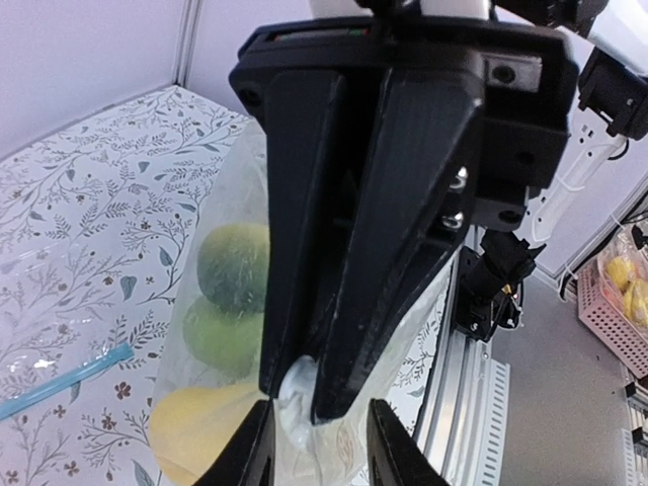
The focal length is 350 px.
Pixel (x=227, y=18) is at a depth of 634 millimetres.
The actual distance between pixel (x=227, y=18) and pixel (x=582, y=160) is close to 717 millimetres.
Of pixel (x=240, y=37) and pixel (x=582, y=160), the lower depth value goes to pixel (x=582, y=160).
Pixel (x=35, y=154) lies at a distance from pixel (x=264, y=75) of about 564 millimetres.
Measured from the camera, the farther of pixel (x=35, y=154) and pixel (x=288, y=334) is pixel (x=35, y=154).
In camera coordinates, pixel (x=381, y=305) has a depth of 68 millimetres.
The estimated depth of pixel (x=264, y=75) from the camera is 88 millimetres.
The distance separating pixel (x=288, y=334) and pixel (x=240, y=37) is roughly 752 millimetres.
